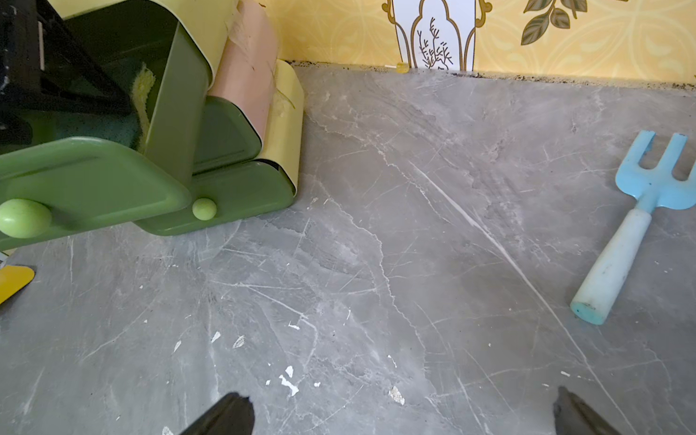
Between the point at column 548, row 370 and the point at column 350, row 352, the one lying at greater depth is the point at column 350, row 352.
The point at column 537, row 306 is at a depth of 25.3cm.
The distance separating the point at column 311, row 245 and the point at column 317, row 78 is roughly 33.1cm.
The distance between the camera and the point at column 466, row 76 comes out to 48.3cm.
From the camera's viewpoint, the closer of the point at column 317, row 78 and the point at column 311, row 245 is the point at column 311, row 245.
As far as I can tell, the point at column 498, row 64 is 45.7cm from the camera.
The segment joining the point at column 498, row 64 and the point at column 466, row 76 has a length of 4.9cm.
